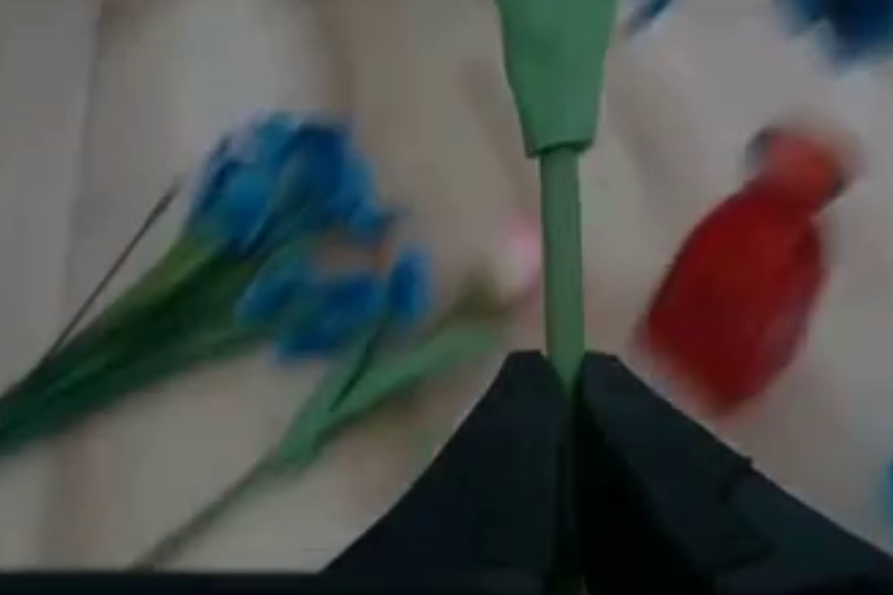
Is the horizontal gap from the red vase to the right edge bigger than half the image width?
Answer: no
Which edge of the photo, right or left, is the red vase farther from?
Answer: left
